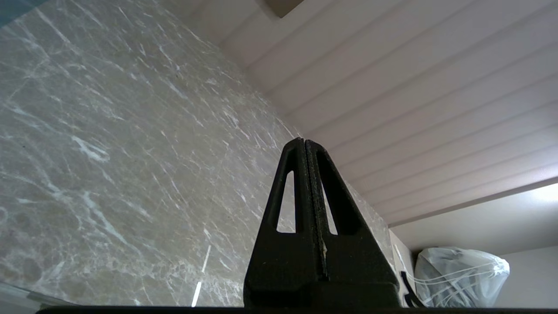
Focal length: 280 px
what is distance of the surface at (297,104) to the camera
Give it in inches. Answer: 26.9 inches
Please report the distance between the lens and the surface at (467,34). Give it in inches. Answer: 20.8 inches
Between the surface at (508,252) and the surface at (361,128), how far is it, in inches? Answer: 33.9 inches
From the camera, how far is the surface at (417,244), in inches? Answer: 42.7 inches
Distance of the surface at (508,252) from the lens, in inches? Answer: 41.9 inches
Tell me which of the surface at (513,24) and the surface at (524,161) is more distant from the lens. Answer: the surface at (524,161)
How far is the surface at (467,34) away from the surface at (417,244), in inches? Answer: 31.9 inches
